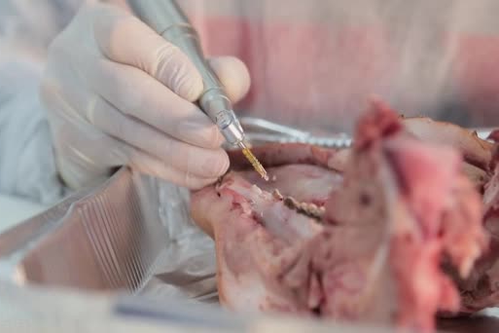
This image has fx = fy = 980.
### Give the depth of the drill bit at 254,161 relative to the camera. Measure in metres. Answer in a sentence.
In camera coordinates, the drill bit at 254,161 has a depth of 0.475 m.

